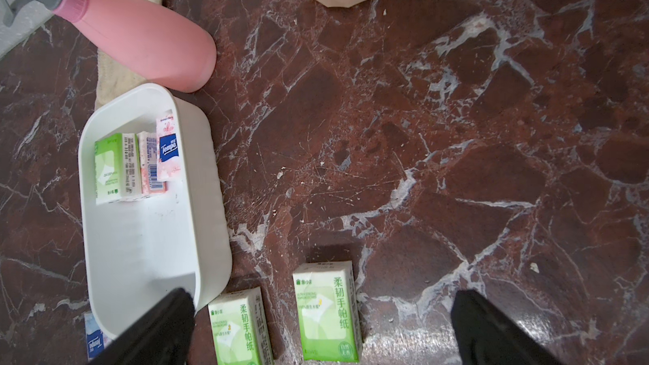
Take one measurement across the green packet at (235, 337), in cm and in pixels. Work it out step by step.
Real size ≈ 5.6 cm
Edges: (214, 342), (267, 332)
Size in the image = √((267 - 214)² + (342 - 332)²) = 54 px
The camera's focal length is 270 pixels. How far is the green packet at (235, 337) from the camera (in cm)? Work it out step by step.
Distance = focal length · real size / size in the image = 270 · 5.6 / 54 = 28.0 cm
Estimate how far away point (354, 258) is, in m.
0.273
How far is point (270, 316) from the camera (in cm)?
30.0
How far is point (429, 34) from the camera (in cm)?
26.6
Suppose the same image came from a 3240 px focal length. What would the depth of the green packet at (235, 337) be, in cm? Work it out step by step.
Distance = focal length · real size / size in the image = 3240 · 5.6 / 54 = 336.0 cm
